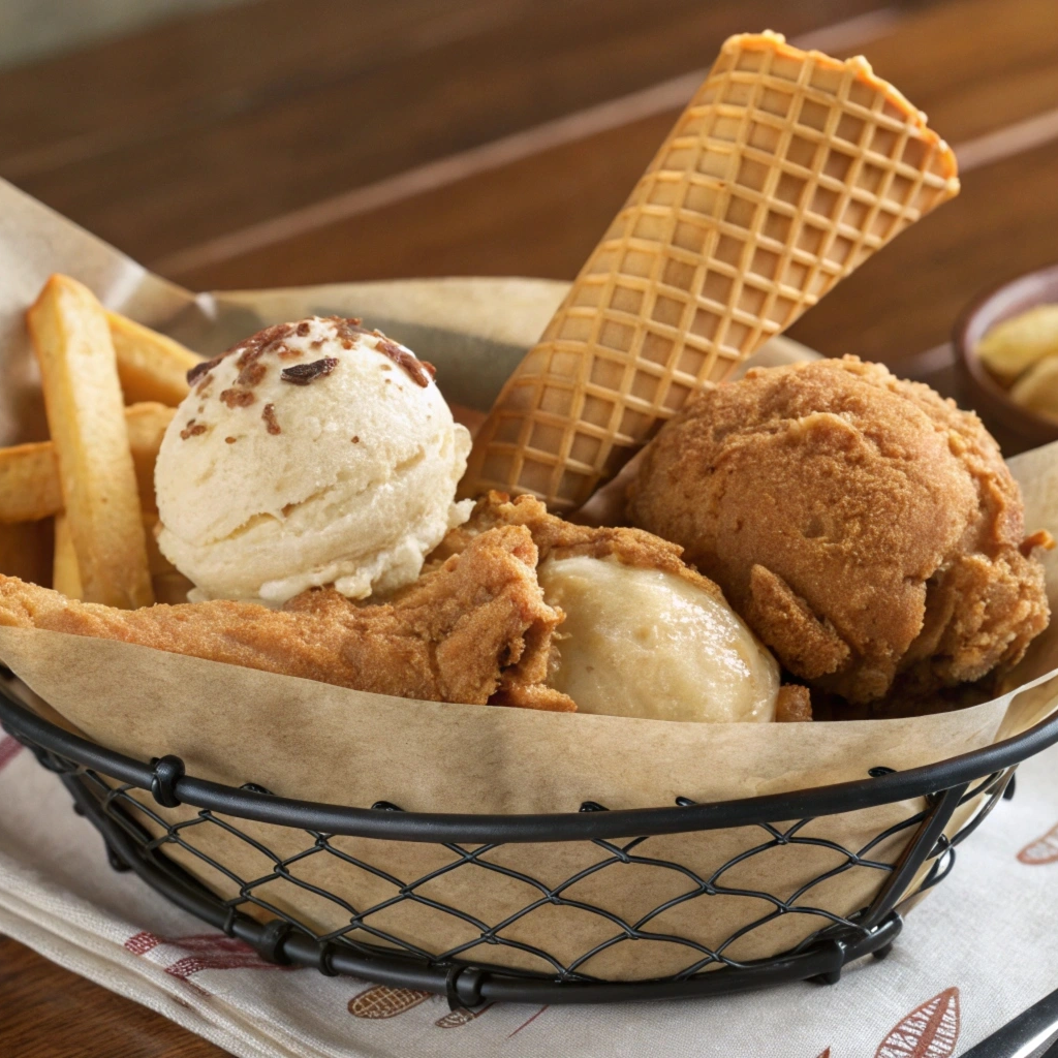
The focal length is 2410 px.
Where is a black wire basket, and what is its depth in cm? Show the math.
Position in the image: (578, 899)
Endpoints: (107, 851), (944, 871)
Apparent size = sqrt((944 - 107)**2 + (871 - 851)**2) = 837 px
Actual size ~ 14.9 cm
Distance = focal length * actual size / apparent size = 2410 * 14.9 / 837 = 42.9 cm
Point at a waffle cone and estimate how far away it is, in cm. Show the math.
Position in the image: (713, 258)
Endpoints: (476, 495), (882, 82)
Apparent size = sqrt((882 - 476)**2 + (495 - 82)**2) = 579 px
Actual size ~ 12.5 cm
Distance = focal length * actual size / apparent size = 2410 * 12.5 / 579 = 52.0 cm
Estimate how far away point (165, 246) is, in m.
0.78
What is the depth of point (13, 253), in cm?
55.6
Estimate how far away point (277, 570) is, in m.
0.47
